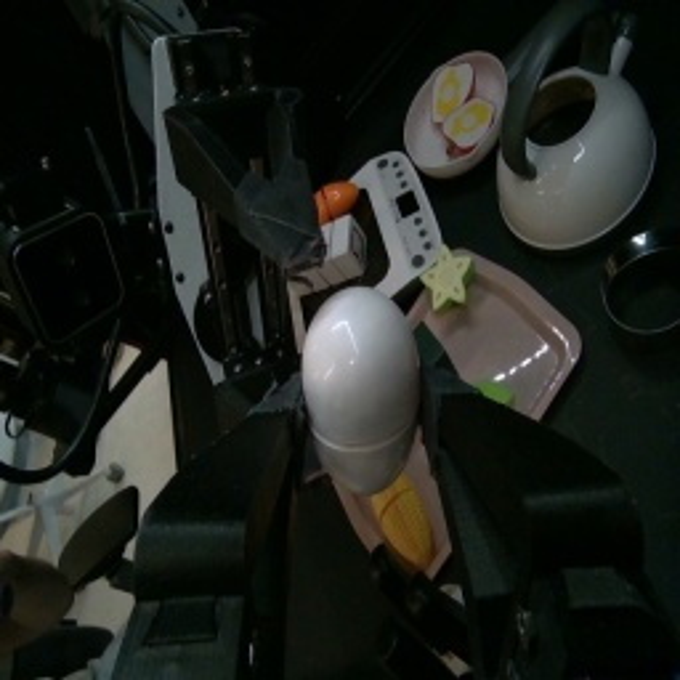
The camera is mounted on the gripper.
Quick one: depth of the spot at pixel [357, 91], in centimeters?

59.0 cm

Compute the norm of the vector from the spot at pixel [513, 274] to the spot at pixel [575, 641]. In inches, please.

13.0 in

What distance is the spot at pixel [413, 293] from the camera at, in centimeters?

41.8 cm

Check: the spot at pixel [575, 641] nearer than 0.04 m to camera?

no

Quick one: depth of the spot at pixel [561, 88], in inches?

14.9 in

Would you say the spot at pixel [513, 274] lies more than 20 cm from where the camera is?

yes

